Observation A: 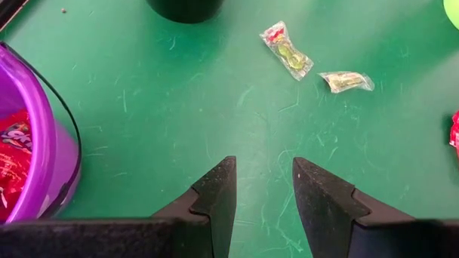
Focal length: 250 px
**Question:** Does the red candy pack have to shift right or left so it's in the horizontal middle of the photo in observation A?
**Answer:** Right

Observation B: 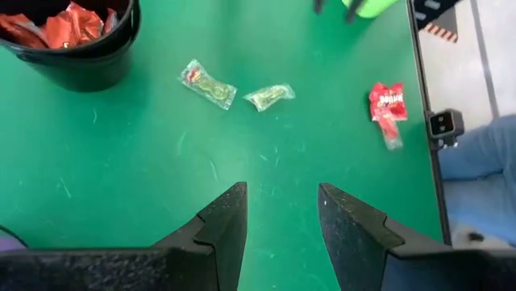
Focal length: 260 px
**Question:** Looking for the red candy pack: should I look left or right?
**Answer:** Right

